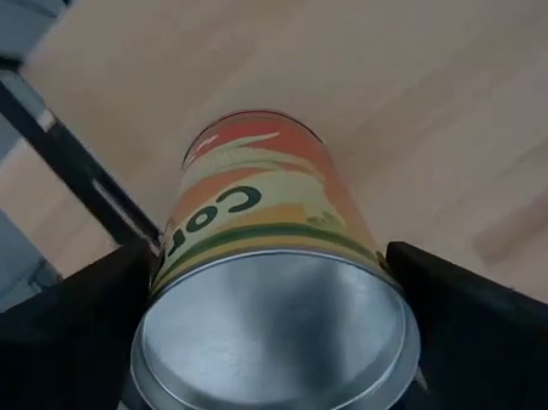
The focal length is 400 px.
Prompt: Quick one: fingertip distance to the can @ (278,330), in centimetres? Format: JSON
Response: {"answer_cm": 2.1}

